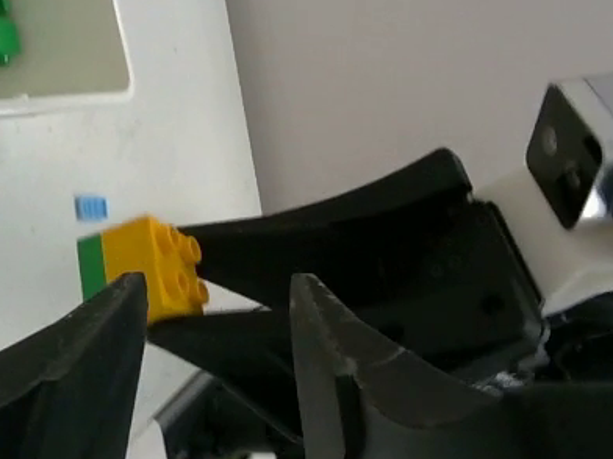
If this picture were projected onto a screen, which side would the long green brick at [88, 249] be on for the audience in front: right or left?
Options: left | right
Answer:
left
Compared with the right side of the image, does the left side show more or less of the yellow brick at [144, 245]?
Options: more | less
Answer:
more
